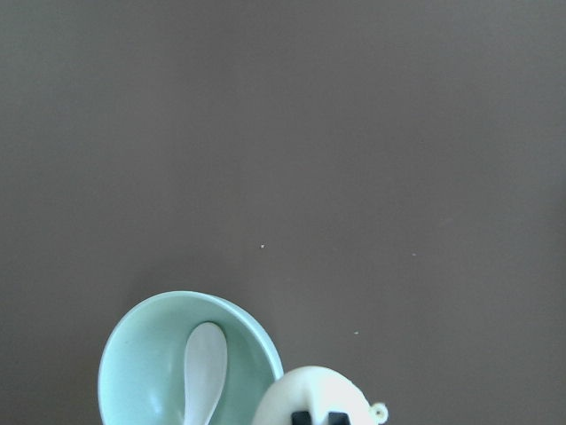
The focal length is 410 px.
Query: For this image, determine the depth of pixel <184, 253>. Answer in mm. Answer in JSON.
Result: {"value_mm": 337}
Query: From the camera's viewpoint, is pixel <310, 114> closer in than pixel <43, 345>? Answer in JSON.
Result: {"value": true}
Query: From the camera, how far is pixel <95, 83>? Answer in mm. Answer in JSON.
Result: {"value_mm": 373}
